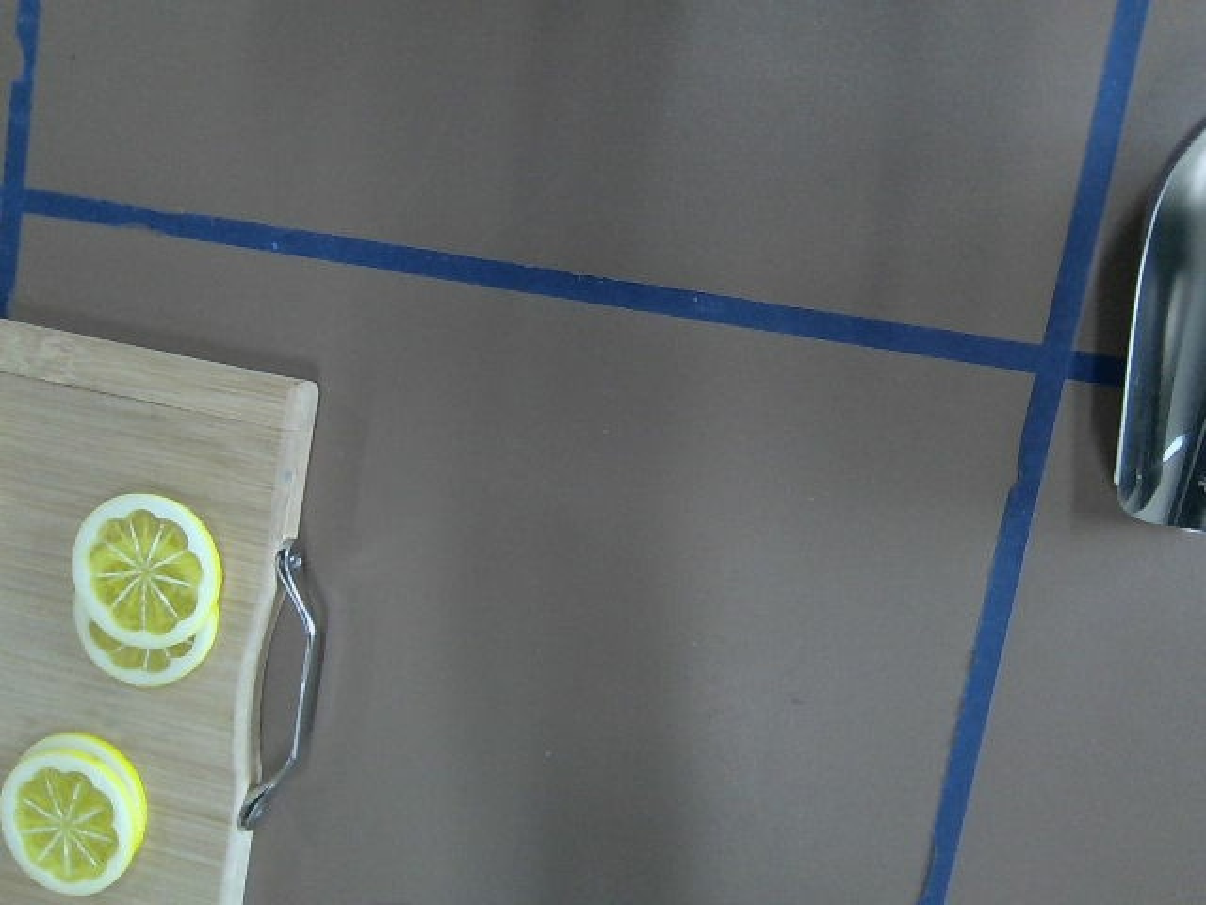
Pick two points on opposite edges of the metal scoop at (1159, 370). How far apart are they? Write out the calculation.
True size: about 11.0 cm
Opposite edges: (1159, 185), (1159, 523)
Apparent size = 523 - 185 = 338 px
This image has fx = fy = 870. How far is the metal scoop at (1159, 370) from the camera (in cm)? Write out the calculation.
Distance = focal length * true size / apparent size = 870 * 11.0 / 338 = 28.3 cm
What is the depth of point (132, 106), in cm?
33.6
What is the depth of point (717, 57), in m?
0.308
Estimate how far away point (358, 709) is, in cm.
34.8
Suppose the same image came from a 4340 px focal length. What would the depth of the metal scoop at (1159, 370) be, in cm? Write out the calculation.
Distance = focal length * true size / apparent size = 4340 * 11.0 / 338 = 141.2 cm
